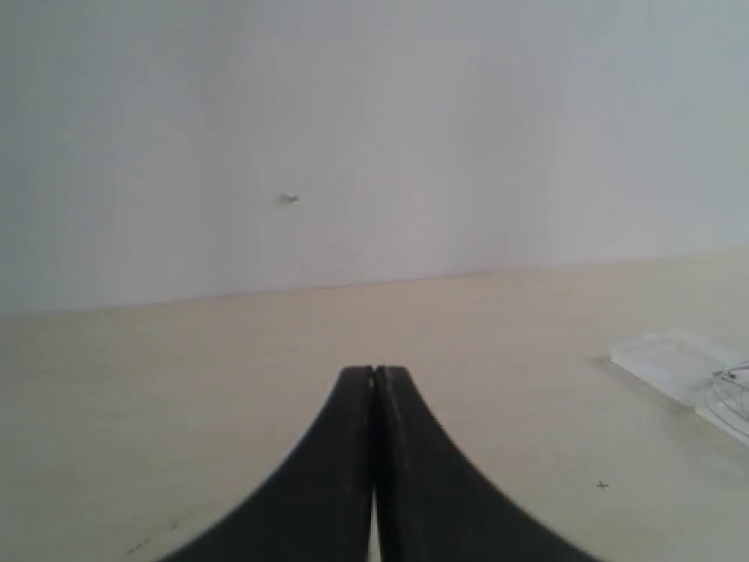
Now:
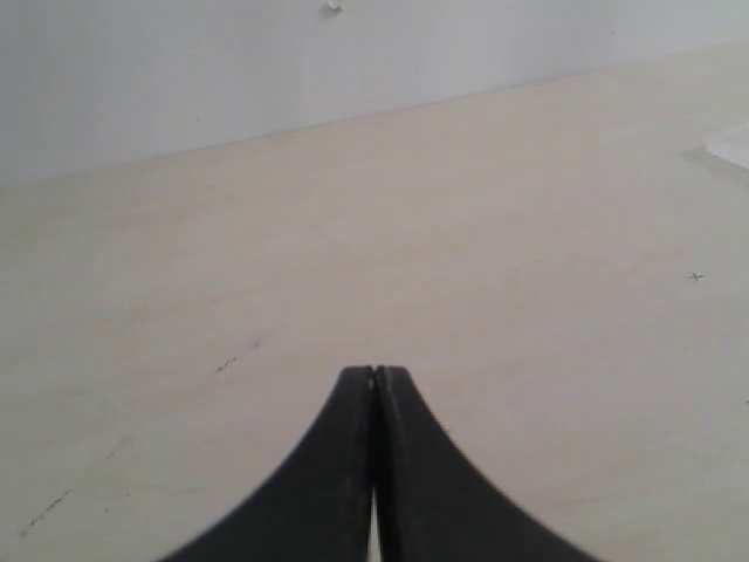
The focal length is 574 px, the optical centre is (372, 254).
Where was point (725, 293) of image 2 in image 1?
[626, 504]
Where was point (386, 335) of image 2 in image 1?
hidden
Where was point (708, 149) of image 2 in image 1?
[611, 358]
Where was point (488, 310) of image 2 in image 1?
hidden
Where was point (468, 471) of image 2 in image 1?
on the gripper
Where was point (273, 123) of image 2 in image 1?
[221, 287]
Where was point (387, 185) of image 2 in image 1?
[325, 361]
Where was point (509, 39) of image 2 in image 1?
[444, 237]
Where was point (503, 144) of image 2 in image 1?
[434, 332]
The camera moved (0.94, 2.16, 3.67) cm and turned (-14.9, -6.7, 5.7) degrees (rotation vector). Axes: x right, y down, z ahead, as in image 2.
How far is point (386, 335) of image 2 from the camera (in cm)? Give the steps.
Match in image 1: hidden, so can't triangulate
Depth ~ 38.3 cm
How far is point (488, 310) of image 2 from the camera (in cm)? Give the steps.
Match in image 1: hidden, so can't triangulate
Depth ~ 39.1 cm
